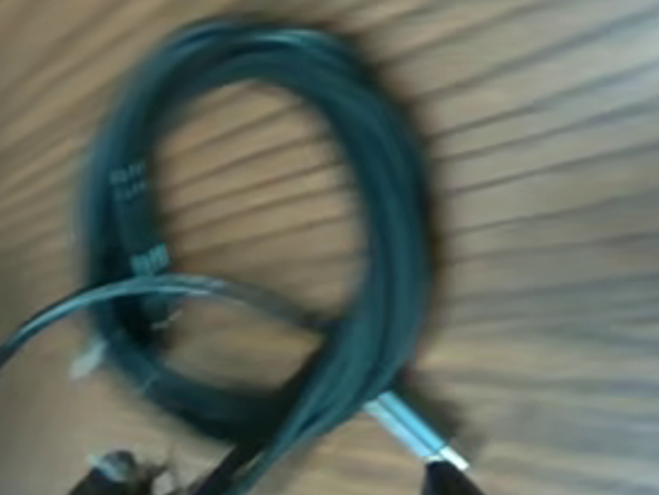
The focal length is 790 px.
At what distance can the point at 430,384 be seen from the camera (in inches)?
7.90

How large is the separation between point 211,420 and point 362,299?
0.252 ft

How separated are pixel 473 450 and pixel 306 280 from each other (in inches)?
2.41

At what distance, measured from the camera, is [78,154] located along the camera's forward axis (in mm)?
261

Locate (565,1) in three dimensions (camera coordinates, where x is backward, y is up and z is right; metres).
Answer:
(-0.157, 0.049, 0.047)

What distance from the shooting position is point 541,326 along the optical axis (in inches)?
7.04

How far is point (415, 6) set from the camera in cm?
17.6

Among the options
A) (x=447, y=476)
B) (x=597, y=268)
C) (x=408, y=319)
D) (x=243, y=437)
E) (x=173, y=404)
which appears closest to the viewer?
(x=447, y=476)

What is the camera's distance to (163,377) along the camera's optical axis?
0.252 meters

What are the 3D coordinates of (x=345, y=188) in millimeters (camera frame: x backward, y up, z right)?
(-200, 15, 4)

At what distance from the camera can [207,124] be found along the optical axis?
0.729 feet

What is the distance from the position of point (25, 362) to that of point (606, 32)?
255 mm

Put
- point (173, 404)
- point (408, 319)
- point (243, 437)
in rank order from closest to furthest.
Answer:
point (408, 319)
point (243, 437)
point (173, 404)

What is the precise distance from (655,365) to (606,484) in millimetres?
32

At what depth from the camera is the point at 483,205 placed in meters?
0.179

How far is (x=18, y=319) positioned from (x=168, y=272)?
0.099m

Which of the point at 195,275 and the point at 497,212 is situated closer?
the point at 497,212

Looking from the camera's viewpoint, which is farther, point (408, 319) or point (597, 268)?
point (408, 319)

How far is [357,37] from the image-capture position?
0.187 metres

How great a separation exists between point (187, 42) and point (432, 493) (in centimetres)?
14.8

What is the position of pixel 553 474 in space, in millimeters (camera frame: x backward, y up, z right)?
(-187, -52, 52)

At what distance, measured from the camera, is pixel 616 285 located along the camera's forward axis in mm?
166

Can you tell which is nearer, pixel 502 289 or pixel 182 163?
pixel 502 289
